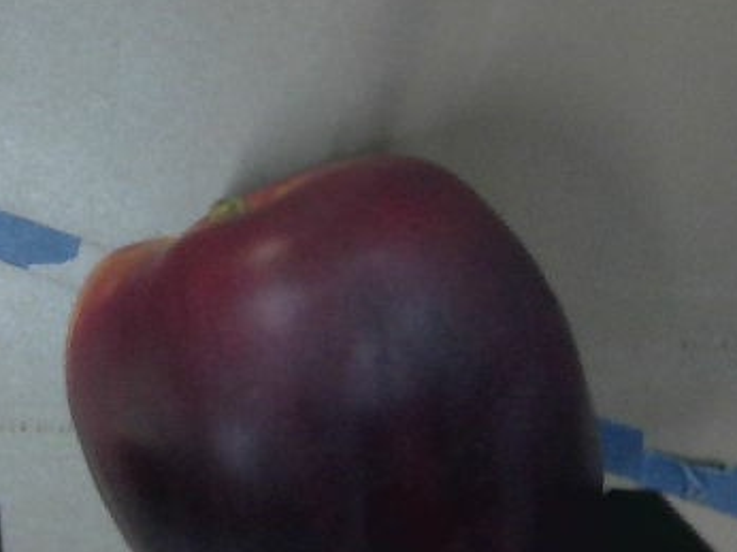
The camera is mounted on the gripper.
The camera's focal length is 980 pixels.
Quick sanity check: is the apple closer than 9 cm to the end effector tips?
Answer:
Yep.
